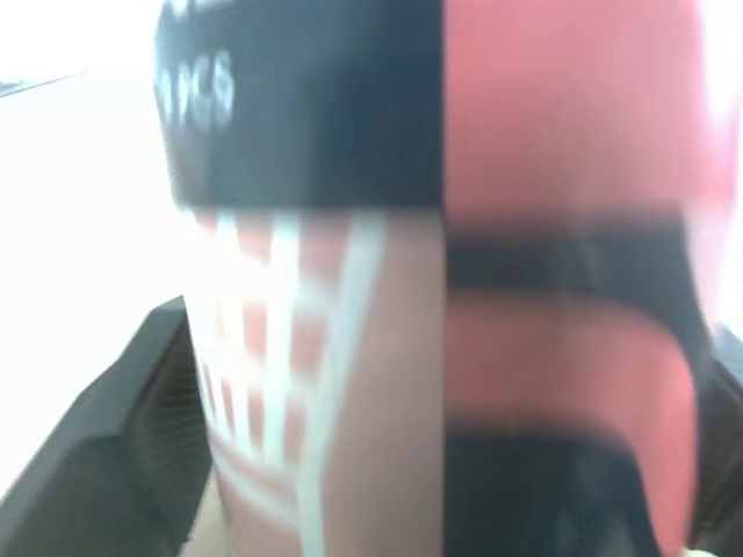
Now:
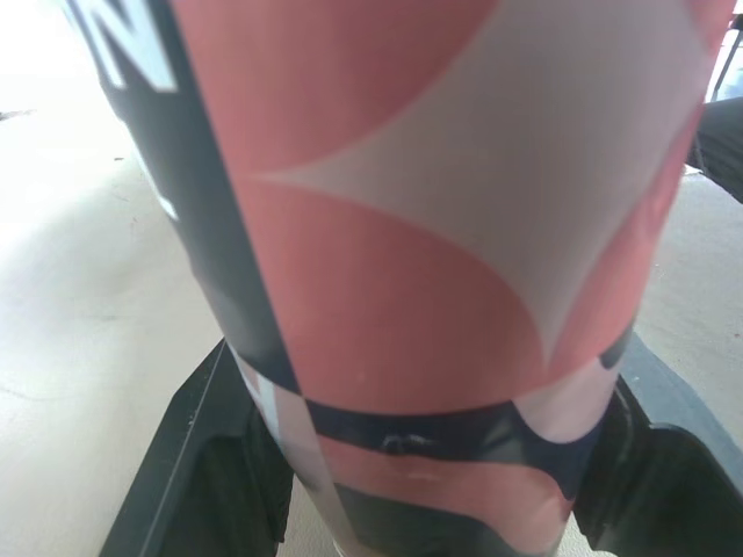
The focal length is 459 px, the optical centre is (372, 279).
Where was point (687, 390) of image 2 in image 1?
out of view
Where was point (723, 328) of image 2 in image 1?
out of view
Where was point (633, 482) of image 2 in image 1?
on the gripper
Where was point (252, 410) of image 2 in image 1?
on the gripper
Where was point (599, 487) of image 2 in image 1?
on the gripper
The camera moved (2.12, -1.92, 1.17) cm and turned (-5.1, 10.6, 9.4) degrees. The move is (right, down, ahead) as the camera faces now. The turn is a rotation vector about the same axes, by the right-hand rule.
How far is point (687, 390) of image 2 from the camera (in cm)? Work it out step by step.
Same point in image 1: out of view, so can't triangulate
Estimated depth ≈ 6.1 cm
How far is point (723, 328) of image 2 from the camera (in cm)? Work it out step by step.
Same point in image 1: out of view, so can't triangulate
Estimated depth ≈ 11.9 cm
